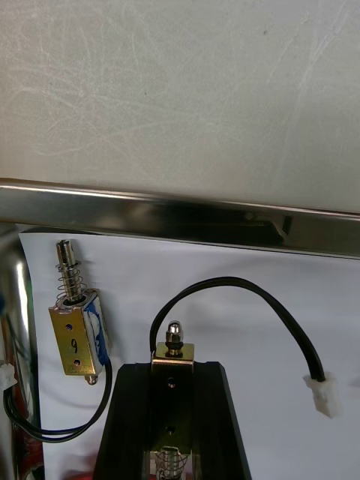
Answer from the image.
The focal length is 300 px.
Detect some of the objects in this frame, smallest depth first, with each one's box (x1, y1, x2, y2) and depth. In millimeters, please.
1. shiny metal tray: [0, 179, 360, 422]; 77 mm
2. white paper sheet: [21, 233, 360, 480]; 141 mm

